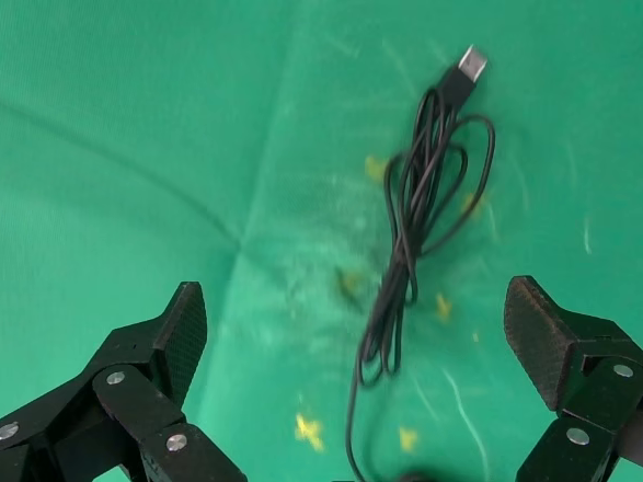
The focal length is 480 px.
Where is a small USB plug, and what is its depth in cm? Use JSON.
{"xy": [458, 82], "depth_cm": 24.1}
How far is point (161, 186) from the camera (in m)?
0.23
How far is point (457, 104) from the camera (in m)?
0.24
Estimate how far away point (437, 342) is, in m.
0.27
